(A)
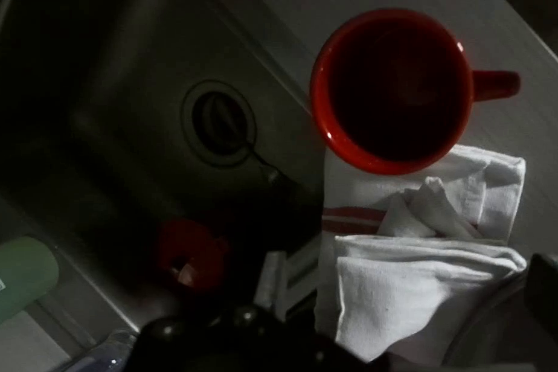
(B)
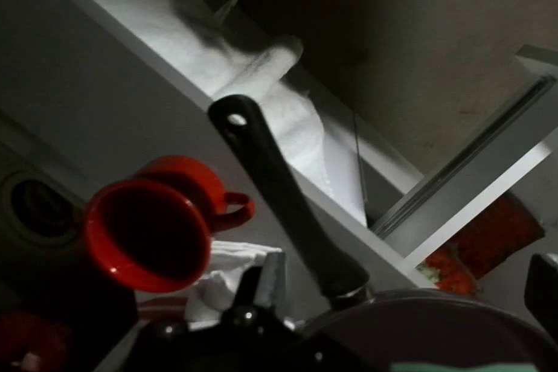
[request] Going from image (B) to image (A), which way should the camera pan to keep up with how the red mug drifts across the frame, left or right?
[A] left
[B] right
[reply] [B]
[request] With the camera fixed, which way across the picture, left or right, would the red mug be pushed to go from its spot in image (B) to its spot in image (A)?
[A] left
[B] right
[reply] [B]
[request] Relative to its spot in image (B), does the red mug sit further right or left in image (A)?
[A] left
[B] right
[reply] [B]
